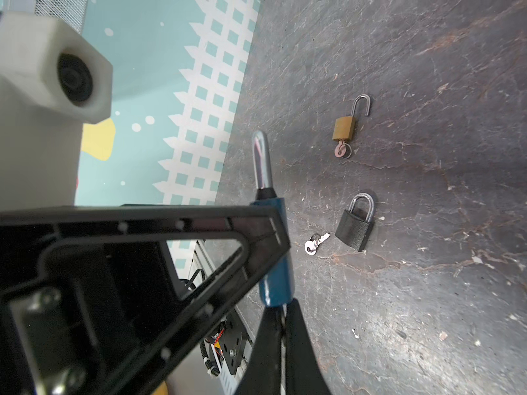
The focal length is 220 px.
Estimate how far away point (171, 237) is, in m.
0.07
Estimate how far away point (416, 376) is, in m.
0.16
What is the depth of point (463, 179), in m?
0.16
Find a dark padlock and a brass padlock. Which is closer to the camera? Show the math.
Dark padlock: at (353, 229), depth ≈ 21.4 cm
Brass padlock: at (345, 124), depth ≈ 25.2 cm
Depths: 21.4 < 25.2
Answer: dark padlock
